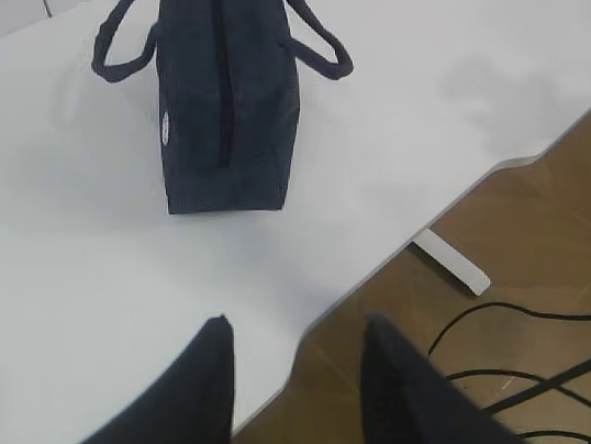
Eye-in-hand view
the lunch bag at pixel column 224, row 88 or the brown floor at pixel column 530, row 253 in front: the lunch bag
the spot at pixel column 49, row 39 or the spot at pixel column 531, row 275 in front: the spot at pixel column 49, row 39
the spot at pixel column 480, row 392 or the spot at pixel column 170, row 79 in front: the spot at pixel column 170, row 79
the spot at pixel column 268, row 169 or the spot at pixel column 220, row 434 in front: the spot at pixel column 220, row 434
